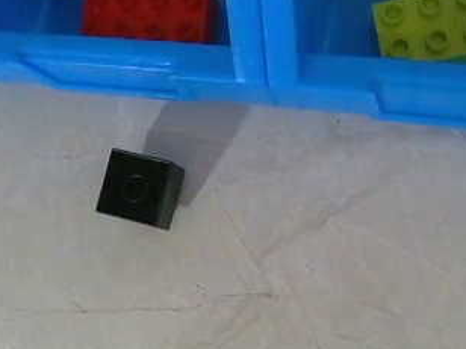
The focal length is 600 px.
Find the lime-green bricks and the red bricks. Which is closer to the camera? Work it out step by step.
Lime-green bricks: pixel (454, 14), depth ≈ 25.5 cm
Red bricks: pixel (149, 12), depth ≈ 28.2 cm
Depths: 25.5 < 28.2
Closer: lime-green bricks
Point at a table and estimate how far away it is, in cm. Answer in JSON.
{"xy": [409, 325], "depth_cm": 26.9}
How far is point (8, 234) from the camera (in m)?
0.32
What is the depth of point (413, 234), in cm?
27.2
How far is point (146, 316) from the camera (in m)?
0.29
